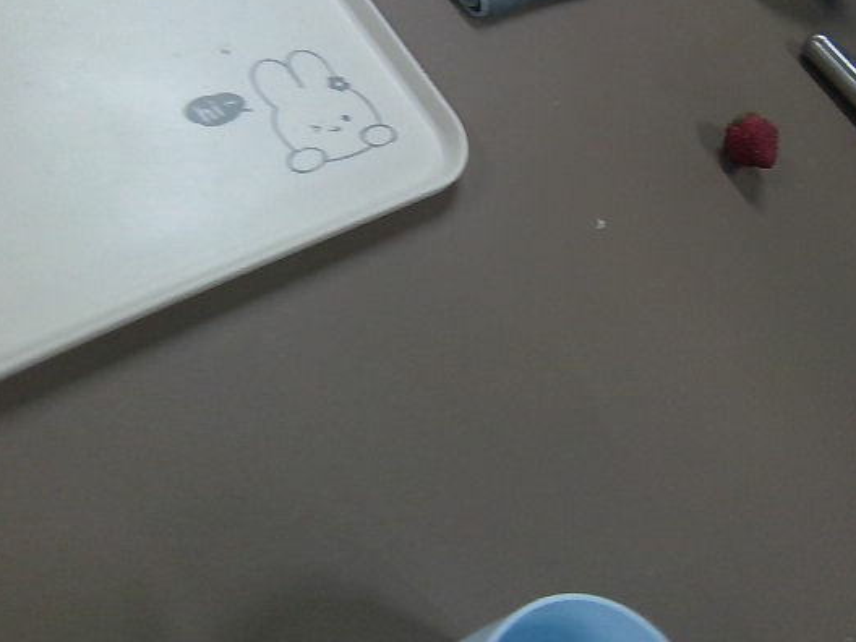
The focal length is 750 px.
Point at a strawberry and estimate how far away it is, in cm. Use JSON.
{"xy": [751, 138], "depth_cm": 45.0}
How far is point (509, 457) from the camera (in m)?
0.312
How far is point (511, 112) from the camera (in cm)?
41.2
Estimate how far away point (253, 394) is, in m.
0.282
